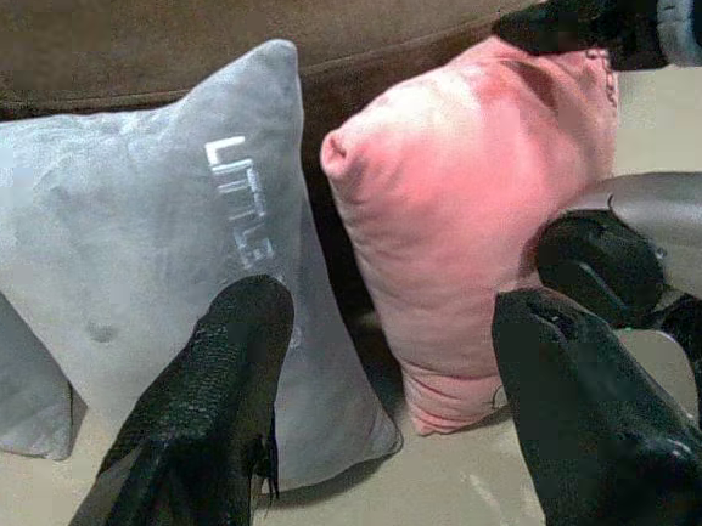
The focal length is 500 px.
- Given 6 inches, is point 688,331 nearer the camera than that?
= No.
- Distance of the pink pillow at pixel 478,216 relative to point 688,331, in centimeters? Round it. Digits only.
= 15
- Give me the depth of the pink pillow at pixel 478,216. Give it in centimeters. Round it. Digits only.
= 35
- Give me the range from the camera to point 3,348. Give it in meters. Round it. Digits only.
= 0.49
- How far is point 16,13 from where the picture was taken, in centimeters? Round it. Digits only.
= 37
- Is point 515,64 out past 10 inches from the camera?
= Yes.
